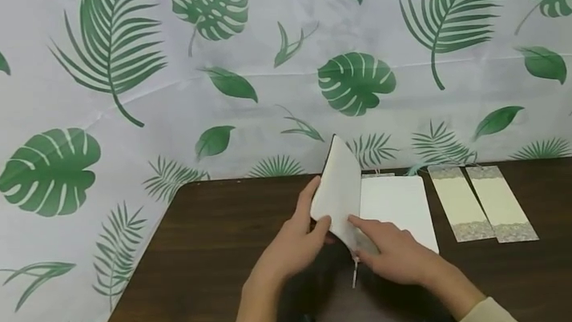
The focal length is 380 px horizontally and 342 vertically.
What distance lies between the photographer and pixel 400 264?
1.693ft

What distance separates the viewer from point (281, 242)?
1.771 ft

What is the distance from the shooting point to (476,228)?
655mm

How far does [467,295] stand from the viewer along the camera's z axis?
46.5cm

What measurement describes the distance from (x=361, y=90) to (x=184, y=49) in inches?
13.14

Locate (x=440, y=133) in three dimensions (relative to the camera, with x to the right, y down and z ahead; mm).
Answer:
(325, -63, 768)

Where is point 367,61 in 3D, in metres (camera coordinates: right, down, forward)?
(0.147, -0.203, 0.675)

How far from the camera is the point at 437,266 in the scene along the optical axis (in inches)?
19.65

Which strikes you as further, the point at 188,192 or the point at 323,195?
the point at 188,192

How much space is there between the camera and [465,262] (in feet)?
1.947

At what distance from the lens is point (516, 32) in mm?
596

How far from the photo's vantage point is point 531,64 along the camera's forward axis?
63.2 centimetres

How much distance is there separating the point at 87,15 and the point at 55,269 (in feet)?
1.309

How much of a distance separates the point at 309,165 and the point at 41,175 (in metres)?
0.452

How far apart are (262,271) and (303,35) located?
1.399ft

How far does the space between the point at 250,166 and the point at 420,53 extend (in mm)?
448

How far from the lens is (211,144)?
2.773ft

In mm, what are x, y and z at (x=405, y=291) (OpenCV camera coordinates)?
(185, 224, 594)

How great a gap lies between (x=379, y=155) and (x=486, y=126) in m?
0.237
